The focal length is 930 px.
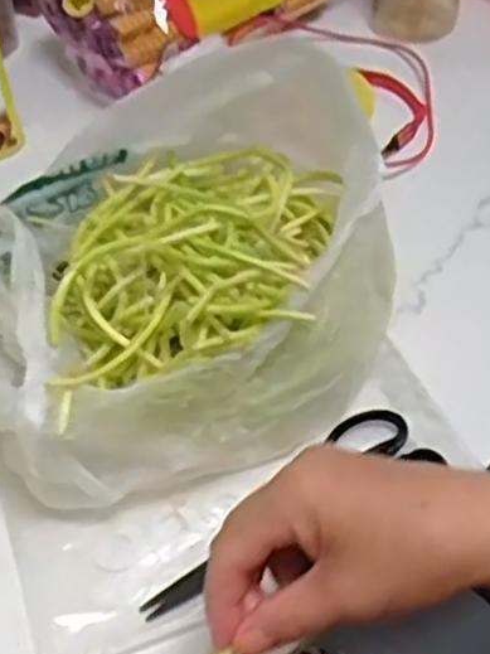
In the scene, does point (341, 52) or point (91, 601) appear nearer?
point (91, 601)

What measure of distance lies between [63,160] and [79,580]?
0.868 ft

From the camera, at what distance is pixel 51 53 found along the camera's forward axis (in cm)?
89.2

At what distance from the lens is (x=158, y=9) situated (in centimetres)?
77.5

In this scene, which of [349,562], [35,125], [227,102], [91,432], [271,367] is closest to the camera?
[349,562]

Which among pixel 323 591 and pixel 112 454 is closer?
pixel 323 591

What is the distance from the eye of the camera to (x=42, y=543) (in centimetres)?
48.9

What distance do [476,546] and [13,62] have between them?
2.273 feet

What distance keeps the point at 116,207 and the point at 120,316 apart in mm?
79

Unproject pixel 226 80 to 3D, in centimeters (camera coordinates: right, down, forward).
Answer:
(-1.1, -14.8, 57.1)

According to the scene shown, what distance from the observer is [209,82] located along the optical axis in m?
0.573

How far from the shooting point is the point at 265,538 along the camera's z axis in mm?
354

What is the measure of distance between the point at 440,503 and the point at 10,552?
252mm

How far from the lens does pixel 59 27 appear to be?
813mm

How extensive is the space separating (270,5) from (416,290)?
1.134 ft

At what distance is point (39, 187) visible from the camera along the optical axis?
1.935 feet

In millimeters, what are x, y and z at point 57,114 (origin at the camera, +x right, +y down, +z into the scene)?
(-159, -180, 811)

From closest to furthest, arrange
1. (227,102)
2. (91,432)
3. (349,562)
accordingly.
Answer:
(349,562)
(91,432)
(227,102)

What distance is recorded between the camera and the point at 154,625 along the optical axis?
1.498 ft

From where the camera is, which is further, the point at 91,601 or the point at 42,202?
the point at 42,202

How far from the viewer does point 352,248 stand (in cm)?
52.0

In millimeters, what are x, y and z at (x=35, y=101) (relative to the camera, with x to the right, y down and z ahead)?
(-180, -194, 830)

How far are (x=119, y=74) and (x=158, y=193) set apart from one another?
25.3cm
